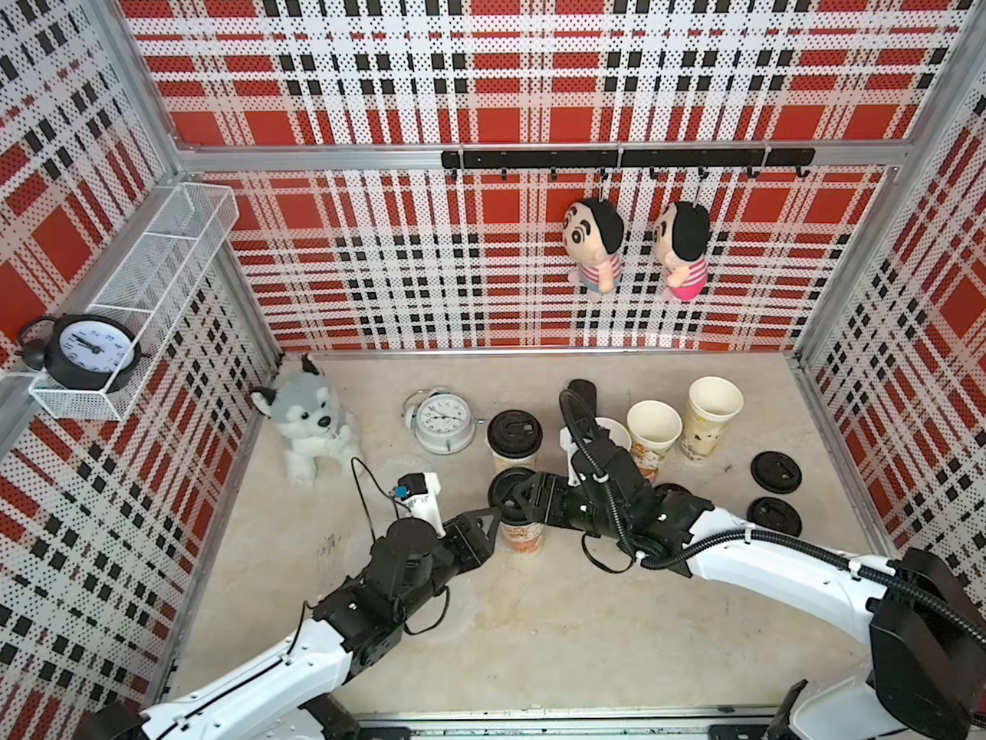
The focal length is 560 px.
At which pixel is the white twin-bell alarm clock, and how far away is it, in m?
(440, 422), 1.070 m
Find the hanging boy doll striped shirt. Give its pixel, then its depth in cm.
(595, 231), 92.5 cm
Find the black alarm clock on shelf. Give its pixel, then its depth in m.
(99, 354), 0.652 m
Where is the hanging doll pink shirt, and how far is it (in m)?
(681, 241), 0.959 m
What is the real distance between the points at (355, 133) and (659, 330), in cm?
73.6
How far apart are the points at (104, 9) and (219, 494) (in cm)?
76.2
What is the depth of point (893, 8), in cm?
77.7
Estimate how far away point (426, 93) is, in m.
0.855
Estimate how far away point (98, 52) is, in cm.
77.2
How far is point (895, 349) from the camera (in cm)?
99.4
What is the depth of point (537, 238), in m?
1.070
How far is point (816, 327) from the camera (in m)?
1.192
